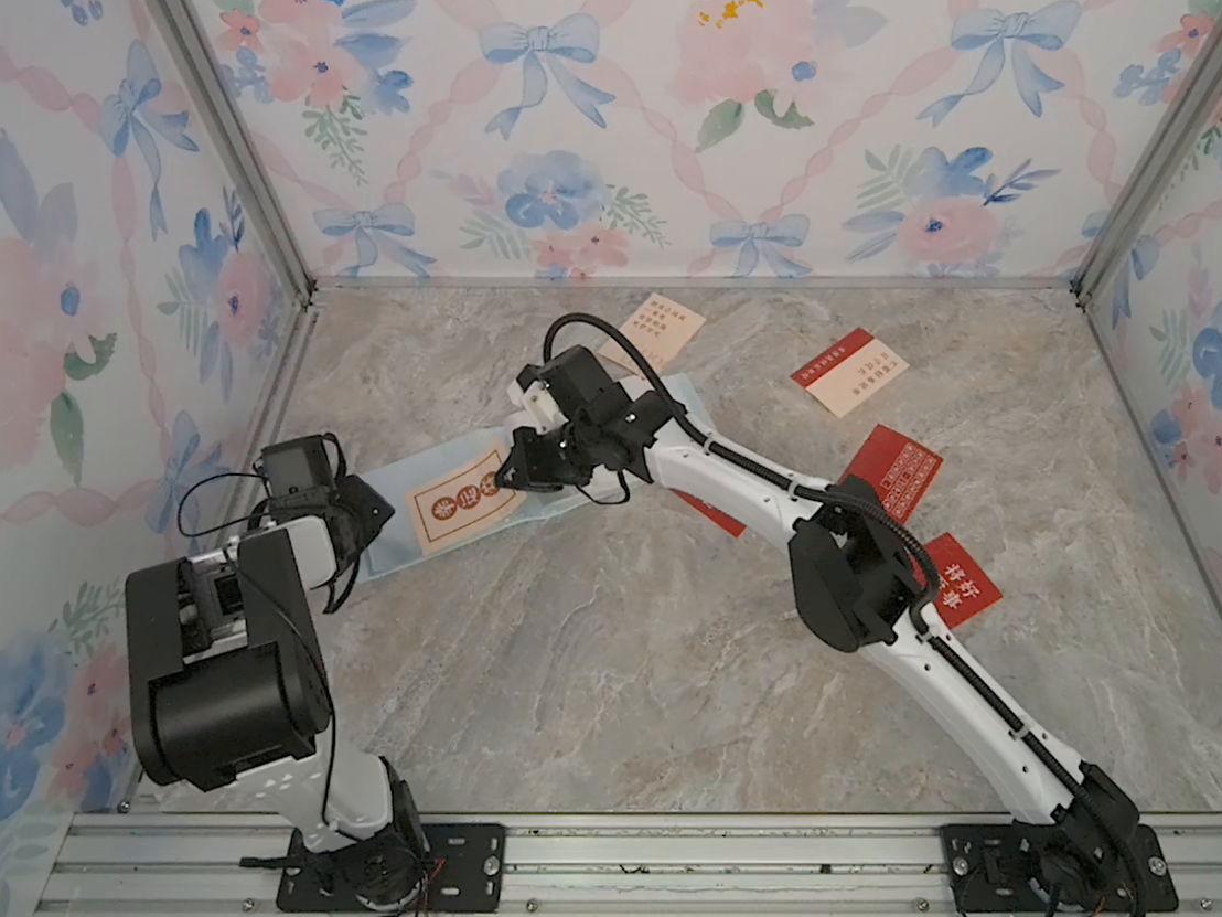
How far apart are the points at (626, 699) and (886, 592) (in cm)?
32.0
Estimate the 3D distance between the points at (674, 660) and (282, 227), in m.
0.81
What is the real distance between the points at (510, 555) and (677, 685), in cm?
24.2
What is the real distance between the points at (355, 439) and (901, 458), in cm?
69.7
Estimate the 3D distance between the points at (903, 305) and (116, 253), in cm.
99.5
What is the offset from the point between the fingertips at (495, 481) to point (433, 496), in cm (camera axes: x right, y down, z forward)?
-7.7, 1.9, 1.3
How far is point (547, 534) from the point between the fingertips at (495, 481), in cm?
8.9
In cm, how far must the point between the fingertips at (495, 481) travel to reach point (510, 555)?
9.0
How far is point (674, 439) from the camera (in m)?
0.77
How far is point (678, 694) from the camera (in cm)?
86.0
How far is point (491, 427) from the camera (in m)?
1.06
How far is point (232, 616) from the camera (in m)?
0.52
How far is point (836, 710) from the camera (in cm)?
85.0
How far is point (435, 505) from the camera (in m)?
0.99
